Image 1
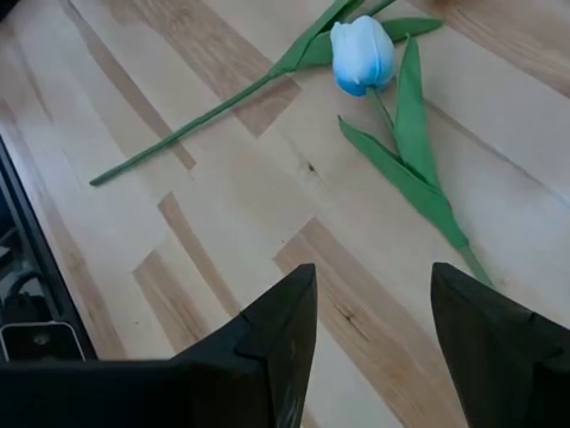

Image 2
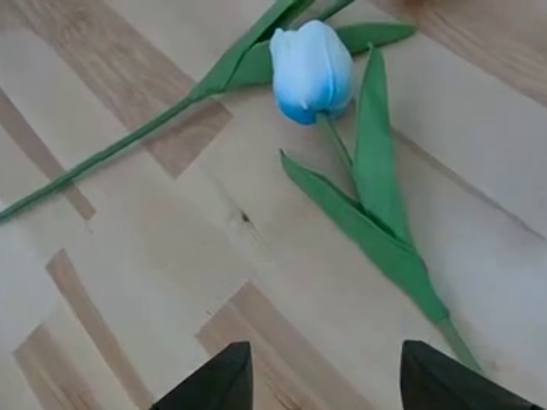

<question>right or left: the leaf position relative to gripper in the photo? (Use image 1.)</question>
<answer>Right</answer>
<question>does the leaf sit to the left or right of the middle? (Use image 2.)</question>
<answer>Right</answer>
